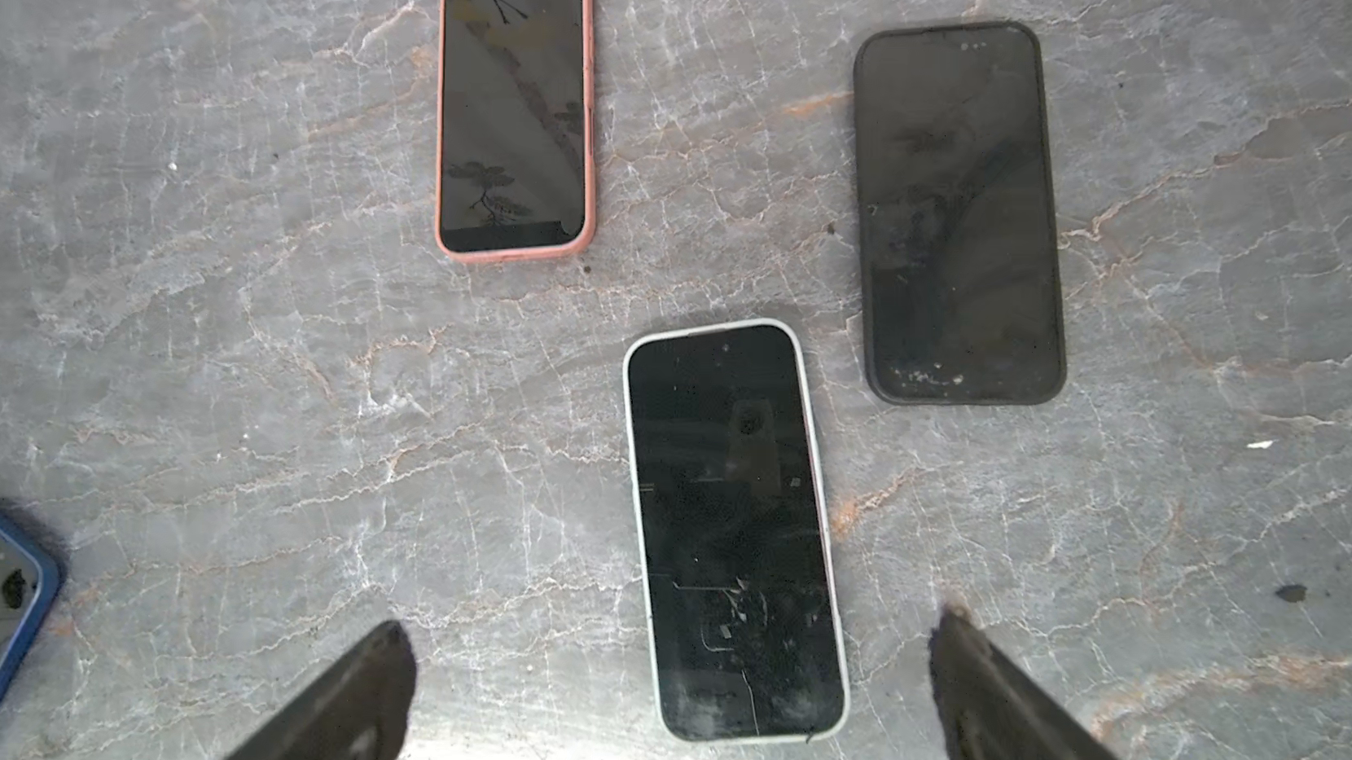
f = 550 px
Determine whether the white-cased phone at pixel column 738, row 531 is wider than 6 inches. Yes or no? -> no
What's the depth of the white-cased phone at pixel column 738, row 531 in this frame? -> 220 millimetres
